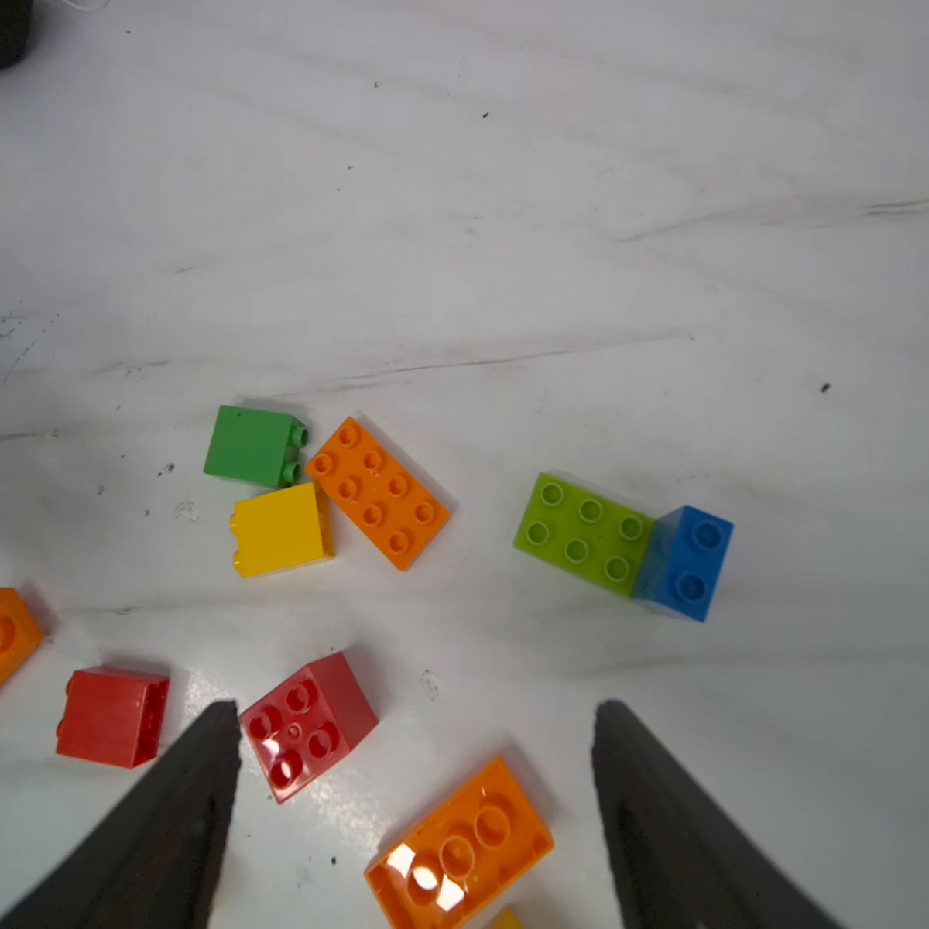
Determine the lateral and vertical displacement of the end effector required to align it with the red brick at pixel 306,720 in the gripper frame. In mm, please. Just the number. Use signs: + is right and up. [-40, -77]
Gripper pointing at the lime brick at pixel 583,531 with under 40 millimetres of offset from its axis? No.
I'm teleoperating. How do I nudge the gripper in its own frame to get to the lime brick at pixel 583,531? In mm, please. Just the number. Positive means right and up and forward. [67, -35, 112]
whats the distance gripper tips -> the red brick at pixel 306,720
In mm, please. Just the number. 106
